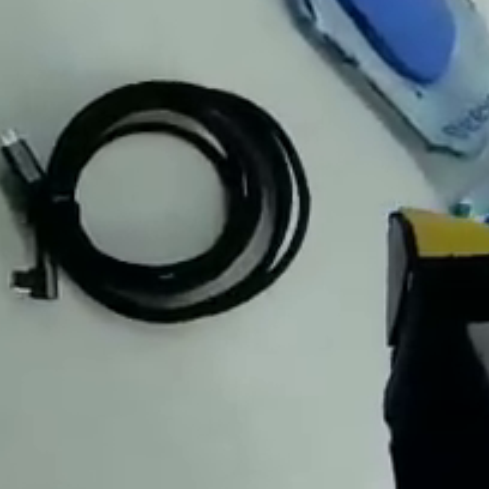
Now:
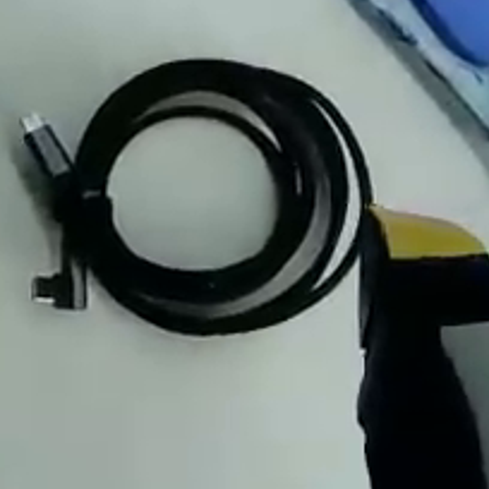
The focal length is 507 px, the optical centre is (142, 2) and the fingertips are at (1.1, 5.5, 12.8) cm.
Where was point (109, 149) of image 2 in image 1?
[76, 160]
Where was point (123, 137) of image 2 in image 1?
[89, 150]
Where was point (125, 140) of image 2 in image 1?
[91, 152]
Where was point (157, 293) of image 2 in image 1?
[120, 285]
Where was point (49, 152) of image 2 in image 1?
[23, 162]
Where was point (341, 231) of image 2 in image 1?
[285, 232]
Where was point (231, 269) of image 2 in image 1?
[186, 264]
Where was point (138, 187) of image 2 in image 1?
[103, 193]
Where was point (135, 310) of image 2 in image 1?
[101, 300]
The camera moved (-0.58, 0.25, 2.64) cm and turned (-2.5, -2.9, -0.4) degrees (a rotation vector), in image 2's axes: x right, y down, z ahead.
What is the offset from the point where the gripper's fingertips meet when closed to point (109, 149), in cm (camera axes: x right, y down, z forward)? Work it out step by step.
Same point in image 1: (76, 160)
Lens distortion: too large to triangulate
Depth ≈ 17.4 cm
Right of the camera ≈ -1.2 cm
Down from the camera ≈ 5.2 cm
From the fingertips = (right, down, depth) − fingertips = (-1.2, 5.2, 17.4) − (1.1, 5.5, 12.8) = (-2.3, -0.3, 4.6) cm
Between the fingers? no
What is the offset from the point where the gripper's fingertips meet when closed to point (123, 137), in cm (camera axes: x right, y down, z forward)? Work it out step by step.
Same point in image 1: (89, 150)
Lens distortion: too large to triangulate
Depth ≈ 17.9 cm
Right of the camera = (x − centre x) × depth / focal length = (123 − 142) × 17.9 / 507 = -0.7 cm
Down from the camera = (y − centre y) × depth / focal length = (137 − 2) × 17.9 / 507 = 4.8 cm
From the fingertips = (right, down, depth) − fingertips = (-0.7, 4.8, 17.9) − (1.1, 5.5, 12.8) = (-1.8, -0.7, 5.1) cm
Between the fingers? no
